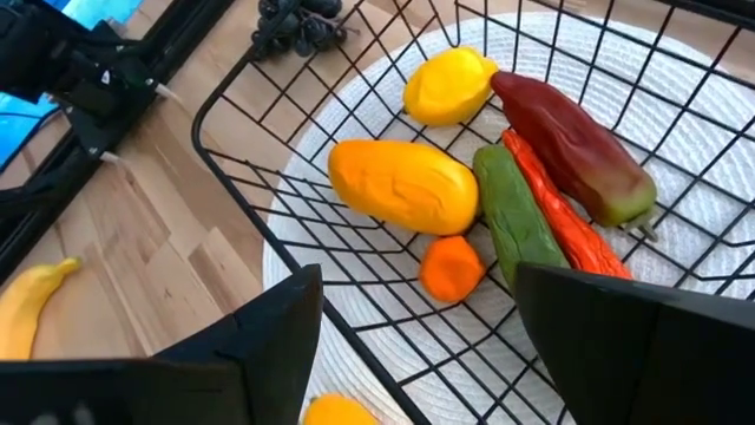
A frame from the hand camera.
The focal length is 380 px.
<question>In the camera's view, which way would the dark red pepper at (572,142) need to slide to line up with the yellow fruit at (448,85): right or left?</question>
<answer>left</answer>
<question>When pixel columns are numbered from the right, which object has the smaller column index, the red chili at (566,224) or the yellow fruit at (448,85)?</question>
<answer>the red chili</answer>
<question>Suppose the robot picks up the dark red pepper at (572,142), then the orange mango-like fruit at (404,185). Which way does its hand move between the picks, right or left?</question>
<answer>left</answer>
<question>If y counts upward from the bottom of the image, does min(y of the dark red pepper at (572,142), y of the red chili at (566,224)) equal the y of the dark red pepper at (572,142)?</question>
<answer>no</answer>
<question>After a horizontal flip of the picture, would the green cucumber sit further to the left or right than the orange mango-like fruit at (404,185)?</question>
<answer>left</answer>
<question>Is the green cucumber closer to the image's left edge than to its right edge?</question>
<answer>no</answer>
